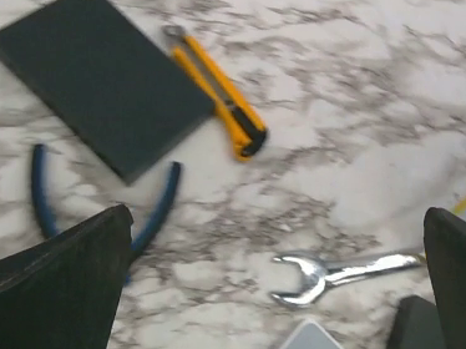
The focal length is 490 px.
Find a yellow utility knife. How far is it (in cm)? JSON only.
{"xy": [247, 129], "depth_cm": 42.6}
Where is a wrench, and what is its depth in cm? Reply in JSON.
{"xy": [322, 276], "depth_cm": 40.9}
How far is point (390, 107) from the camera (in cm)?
51.1
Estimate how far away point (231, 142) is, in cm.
43.5
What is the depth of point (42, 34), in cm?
39.1
